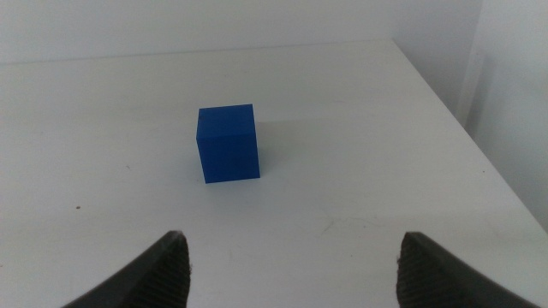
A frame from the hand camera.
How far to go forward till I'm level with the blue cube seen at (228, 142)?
approx. 21.1 cm
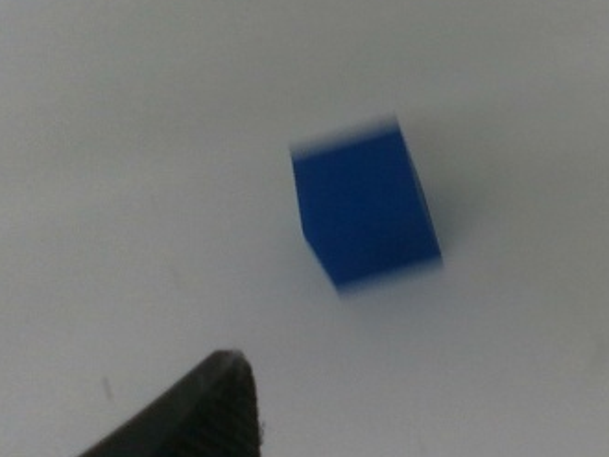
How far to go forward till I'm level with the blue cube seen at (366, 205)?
approx. 21.8 cm
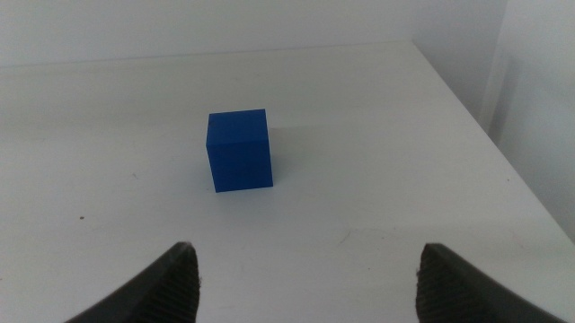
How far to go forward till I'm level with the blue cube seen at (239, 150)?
approx. 21.1 cm
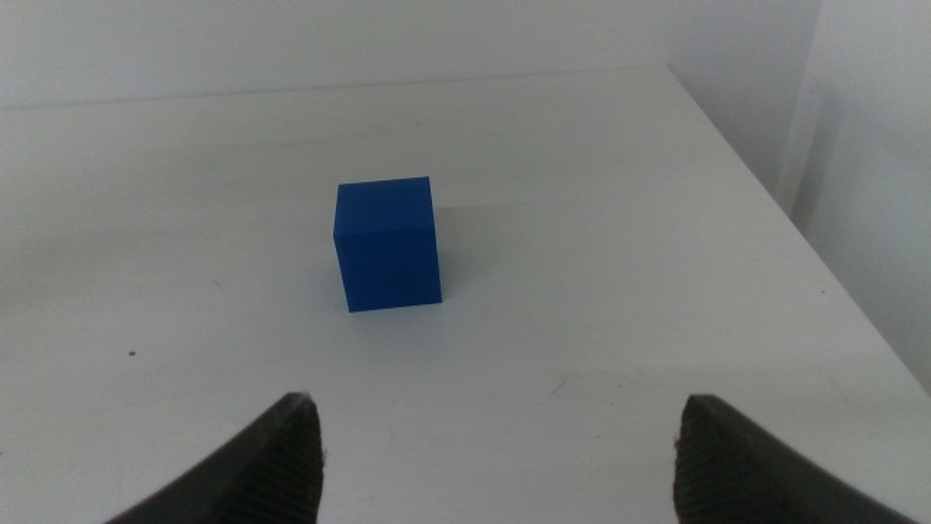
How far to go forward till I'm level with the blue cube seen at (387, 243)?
approx. 21.2 cm
